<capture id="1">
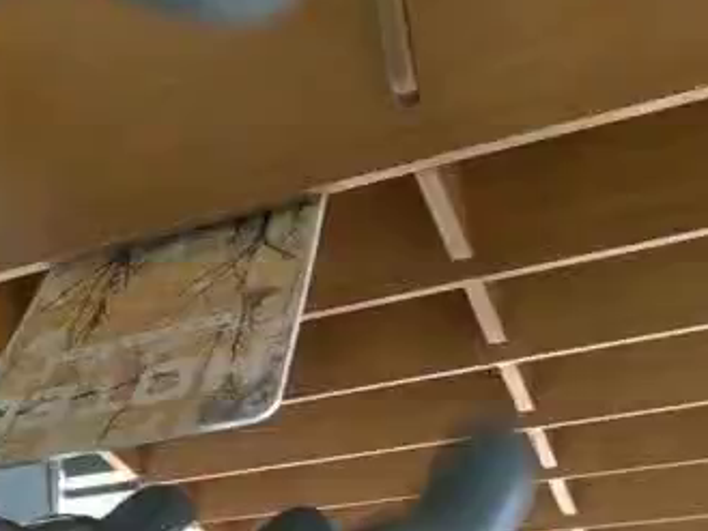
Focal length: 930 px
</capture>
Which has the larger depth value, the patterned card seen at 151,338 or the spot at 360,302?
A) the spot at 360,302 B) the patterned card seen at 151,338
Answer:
A
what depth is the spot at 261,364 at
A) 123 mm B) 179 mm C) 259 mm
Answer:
A
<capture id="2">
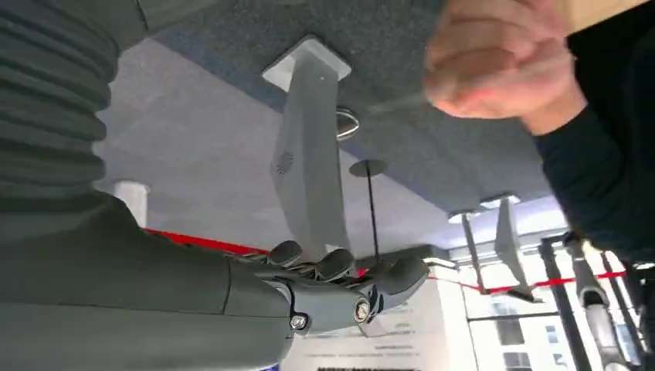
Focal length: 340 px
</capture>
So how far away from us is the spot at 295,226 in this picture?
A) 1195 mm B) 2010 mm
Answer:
A
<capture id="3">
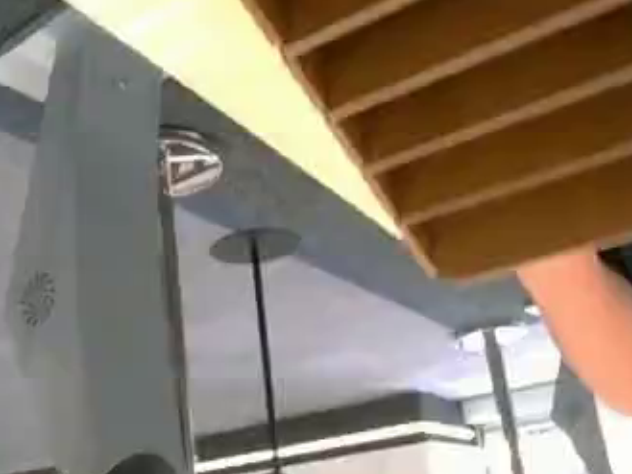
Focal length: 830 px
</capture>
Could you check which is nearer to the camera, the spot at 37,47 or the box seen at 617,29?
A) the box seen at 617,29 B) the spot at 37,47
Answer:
A
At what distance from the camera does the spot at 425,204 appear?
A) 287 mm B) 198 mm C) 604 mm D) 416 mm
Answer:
A
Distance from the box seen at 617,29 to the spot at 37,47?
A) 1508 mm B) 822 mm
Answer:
A
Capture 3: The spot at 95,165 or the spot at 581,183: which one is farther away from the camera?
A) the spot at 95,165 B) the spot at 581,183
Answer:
A
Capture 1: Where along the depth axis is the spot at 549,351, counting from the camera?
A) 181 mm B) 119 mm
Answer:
A
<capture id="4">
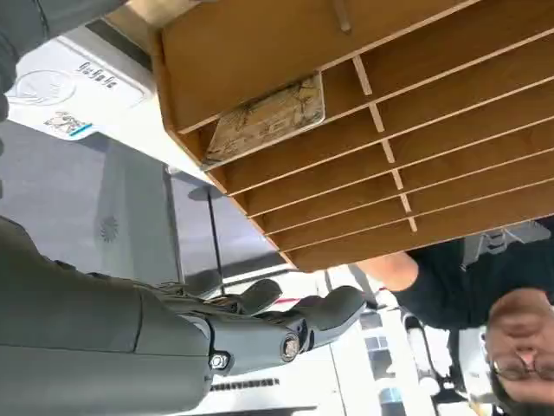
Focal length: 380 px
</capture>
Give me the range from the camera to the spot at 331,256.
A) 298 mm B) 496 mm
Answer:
A
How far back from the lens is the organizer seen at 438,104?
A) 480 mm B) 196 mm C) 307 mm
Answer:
B
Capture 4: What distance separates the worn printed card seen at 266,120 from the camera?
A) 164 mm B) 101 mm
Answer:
A
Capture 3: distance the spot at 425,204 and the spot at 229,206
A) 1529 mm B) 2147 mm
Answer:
B
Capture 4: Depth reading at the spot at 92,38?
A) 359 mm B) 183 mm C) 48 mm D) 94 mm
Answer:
B
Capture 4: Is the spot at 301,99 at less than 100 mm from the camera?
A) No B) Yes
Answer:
A
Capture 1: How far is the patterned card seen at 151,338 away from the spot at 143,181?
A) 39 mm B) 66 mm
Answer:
A
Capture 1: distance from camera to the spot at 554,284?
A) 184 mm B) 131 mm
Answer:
A
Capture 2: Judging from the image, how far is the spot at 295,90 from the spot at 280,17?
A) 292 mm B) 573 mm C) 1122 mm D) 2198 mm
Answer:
A
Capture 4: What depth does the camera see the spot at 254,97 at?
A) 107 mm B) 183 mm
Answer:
B
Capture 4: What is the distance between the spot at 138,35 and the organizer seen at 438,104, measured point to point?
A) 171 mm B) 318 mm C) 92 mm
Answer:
A
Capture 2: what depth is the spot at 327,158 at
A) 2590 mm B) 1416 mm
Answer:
B
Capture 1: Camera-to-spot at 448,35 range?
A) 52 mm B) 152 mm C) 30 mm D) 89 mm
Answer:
B
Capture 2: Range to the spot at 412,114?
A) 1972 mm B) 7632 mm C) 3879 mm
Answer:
A
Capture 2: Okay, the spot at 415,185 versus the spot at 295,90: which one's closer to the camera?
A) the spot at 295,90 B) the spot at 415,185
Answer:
A
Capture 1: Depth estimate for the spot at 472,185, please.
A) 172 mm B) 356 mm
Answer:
A
